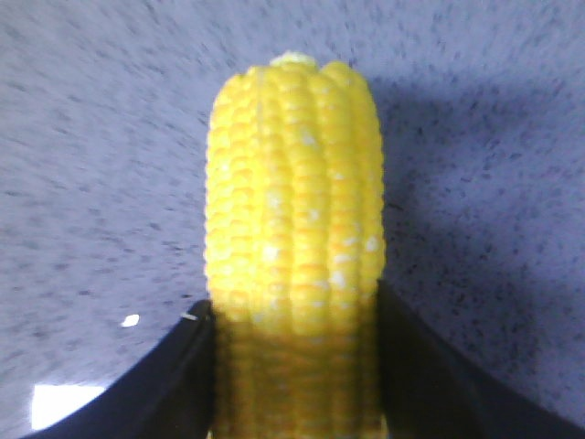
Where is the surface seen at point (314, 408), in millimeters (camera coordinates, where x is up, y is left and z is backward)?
(-43, -5, -97)

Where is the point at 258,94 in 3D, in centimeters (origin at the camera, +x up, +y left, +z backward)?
(2.8, 0.8, -10.9)

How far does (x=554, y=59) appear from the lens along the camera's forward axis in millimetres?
188

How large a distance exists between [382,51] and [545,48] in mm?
67

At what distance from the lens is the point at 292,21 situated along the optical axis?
19.3 cm

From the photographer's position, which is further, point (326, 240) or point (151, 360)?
point (326, 240)

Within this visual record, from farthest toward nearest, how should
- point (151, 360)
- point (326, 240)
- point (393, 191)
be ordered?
point (393, 191), point (326, 240), point (151, 360)

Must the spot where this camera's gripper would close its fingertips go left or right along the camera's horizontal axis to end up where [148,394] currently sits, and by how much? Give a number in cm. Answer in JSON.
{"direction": "left", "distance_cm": 2.5}

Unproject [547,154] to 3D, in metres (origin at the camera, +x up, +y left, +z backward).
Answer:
(0.022, -0.104, -0.183)

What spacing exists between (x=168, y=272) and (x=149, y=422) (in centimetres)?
11.9

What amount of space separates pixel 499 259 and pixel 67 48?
20.0 cm

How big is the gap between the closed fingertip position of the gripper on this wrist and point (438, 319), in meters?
0.081

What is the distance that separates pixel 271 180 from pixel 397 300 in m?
0.039

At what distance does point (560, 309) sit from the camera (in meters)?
0.174

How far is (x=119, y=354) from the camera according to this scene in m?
0.178

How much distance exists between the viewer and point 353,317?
10.2cm

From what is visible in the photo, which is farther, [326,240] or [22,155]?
[22,155]

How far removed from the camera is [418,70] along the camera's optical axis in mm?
189

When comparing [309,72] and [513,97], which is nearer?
[309,72]

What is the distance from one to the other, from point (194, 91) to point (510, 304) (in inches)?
6.04

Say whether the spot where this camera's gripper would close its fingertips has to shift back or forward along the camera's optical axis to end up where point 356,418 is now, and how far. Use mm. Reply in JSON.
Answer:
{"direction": "back", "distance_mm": 28}

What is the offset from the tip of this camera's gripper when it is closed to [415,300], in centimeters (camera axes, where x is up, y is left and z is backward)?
(-0.4, -4.6, -6.0)

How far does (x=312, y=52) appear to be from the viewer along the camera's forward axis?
0.629 feet

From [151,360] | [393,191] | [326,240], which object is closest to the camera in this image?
[151,360]

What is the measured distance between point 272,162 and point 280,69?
0.082ft

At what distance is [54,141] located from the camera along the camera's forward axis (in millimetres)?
191

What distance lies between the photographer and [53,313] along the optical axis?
0.594ft
